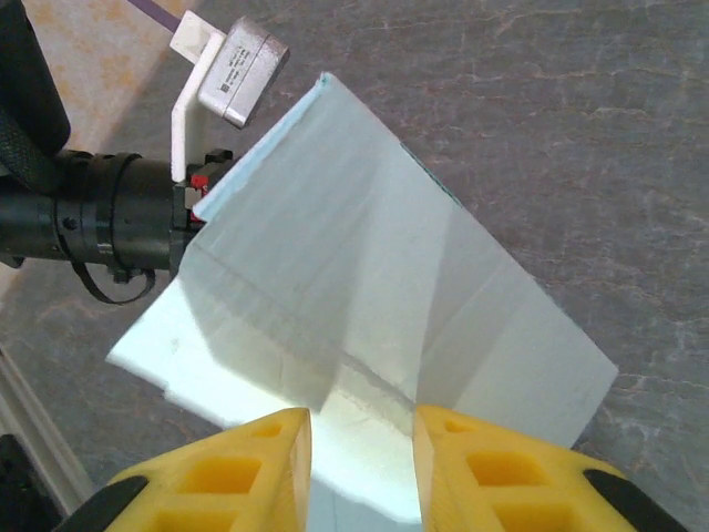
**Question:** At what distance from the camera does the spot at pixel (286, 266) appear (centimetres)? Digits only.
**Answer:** 8.9

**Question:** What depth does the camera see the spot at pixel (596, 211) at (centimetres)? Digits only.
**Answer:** 33.2

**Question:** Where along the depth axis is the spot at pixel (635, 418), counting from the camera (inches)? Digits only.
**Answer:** 11.0

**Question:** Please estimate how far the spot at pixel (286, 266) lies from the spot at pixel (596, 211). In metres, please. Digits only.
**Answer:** 0.317

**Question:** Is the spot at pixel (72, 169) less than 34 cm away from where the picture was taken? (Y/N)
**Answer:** Y

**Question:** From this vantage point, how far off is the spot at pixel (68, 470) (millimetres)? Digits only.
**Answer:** 469

